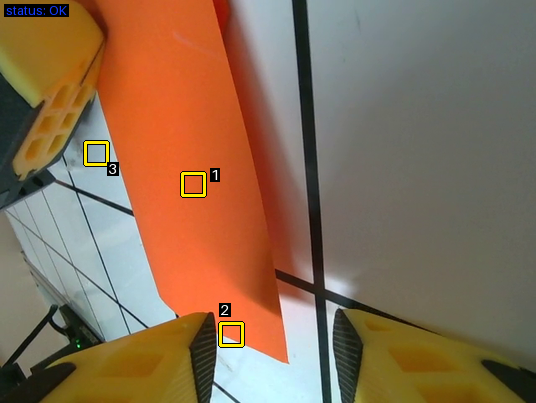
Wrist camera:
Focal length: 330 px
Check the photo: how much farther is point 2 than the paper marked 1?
2.4 cm.

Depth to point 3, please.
17.6 cm.

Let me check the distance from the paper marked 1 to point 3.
8.8 cm.

